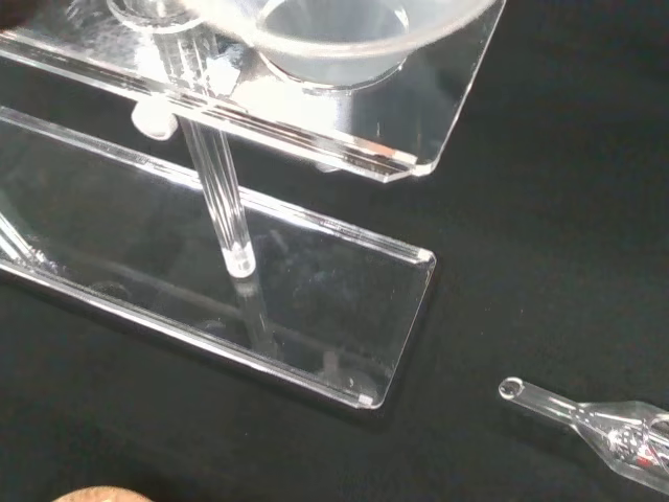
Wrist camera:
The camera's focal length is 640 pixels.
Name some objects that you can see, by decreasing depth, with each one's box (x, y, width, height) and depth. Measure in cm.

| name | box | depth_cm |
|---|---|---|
| clear acrylic rack | [0, 0, 504, 409] | 34.3 |
| clear glass tube | [499, 378, 170, 117] | 29.9 |
| clear glass tube | [181, 119, 75, 159] | 25.8 |
| clear plastic funnel | [181, 0, 312, 87] | 18.4 |

